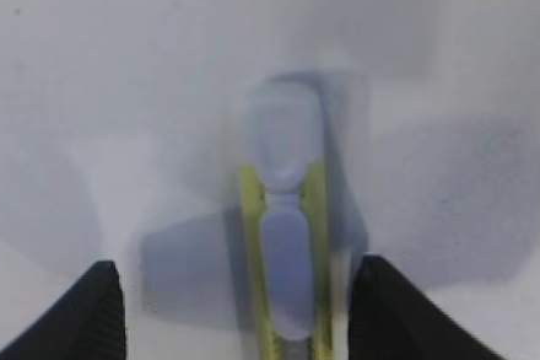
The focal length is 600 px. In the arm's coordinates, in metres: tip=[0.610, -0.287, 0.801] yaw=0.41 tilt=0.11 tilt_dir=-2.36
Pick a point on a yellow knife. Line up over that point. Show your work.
Yellow knife: at (287, 285)
Spot straight below the gripper: (234, 263)
Gap right in the image ≈ 0.011 m
Gap up in the image ≈ 0.005 m (measured in the arm's xy plane; from this camera angle, the point appears below the landing spot)
Image right, in the arm's axes = (cos(yaw), sin(yaw)) = (cos(0.41), sin(0.41)) = (0.917, 0.399)
Image up, in the arm's axes = (-sin(yaw), cos(yaw)) = (-0.399, 0.917)
Move = gap right × image right + gap up × image up = 0.011 × (0.917, 0.399) + 0.005 × (-0.399, 0.917) = (0.008, 0.009) m
Target = tip + move = (0.610, -0.287) + (0.008, 0.009) = (0.618, -0.278) m
Length of the move = √(0.008² + 0.009²) = 0.012 m
Lined up to begin with (within 0.02 m)? 0.012 < 0.02, so yes
